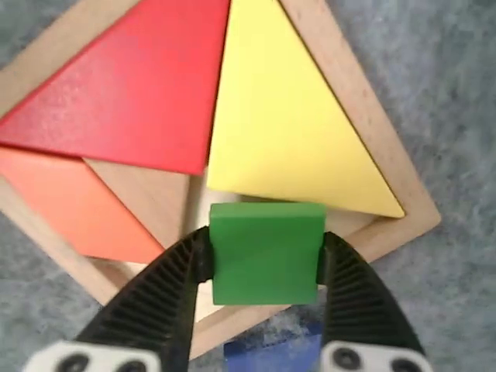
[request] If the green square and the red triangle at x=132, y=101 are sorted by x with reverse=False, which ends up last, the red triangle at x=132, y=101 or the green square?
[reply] the green square
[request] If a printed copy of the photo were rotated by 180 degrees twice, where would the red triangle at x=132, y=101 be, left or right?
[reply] left
